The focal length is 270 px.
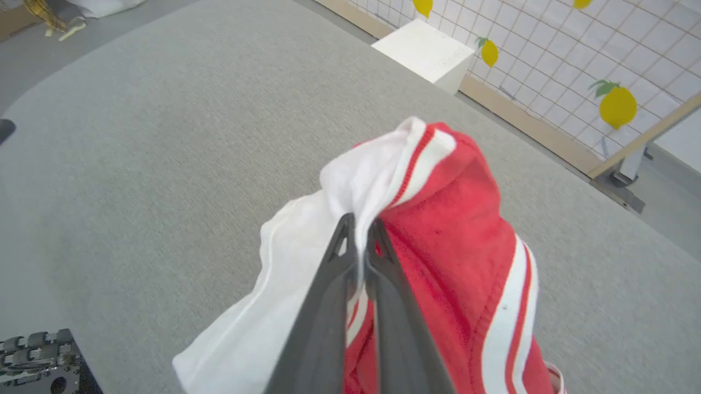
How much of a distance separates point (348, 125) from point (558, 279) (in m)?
0.269

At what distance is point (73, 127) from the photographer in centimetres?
33.3

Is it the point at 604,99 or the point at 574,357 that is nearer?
the point at 574,357

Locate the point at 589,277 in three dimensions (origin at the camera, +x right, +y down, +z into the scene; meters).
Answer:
(0.231, 0.079, 0.251)

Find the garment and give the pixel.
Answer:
(438, 230)

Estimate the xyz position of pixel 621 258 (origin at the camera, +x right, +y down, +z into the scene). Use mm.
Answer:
(278, 64, 264)

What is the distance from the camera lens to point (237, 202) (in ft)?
0.907

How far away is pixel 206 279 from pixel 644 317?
40.8cm

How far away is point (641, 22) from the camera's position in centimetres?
48.3

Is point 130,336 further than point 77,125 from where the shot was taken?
No

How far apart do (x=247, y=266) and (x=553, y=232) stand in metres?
0.305

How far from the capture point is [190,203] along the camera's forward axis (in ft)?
0.911

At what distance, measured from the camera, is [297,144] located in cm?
31.0

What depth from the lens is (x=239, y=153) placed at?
30.3 centimetres

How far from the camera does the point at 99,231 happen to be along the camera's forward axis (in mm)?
272

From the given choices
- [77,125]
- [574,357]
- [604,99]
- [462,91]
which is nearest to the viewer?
[574,357]

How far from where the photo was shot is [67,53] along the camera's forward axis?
3.261 ft

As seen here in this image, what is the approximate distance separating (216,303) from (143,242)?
0.103 meters
